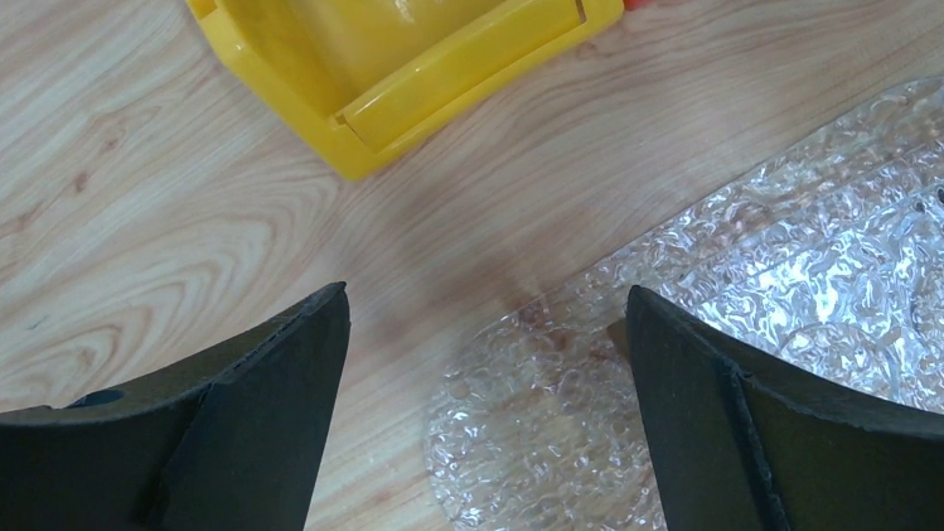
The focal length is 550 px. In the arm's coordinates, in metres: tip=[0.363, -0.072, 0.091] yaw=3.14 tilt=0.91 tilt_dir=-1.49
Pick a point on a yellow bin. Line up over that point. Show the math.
Yellow bin: at (368, 64)
Spot straight below the gripper: (505, 278)
Offset right in the picture ≈ -0.058 m
Offset up in the picture ≈ 0.089 m
Picture right, in the arm's axes = (cos(yaw), sin(yaw)) = (cos(3.14), sin(3.14)) = (-1.000, 0.002)
Picture up, in the arm's axes = (-sin(yaw), cos(yaw)) = (-0.002, -1.000)
Move = offset right · picture right + offset up · picture up = -0.058 · (-1.000, 0.002) + 0.089 · (-0.002, -1.000) = (0.058, -0.089) m
New position = tip + move = (0.363, -0.072) + (0.058, -0.089) = (0.421, -0.161) m
Distance to move = √(0.058² + (-0.089)²) = 0.106 m
Lined up to begin with (within 0.02 m)? 0.106 ≥ 0.02, so no
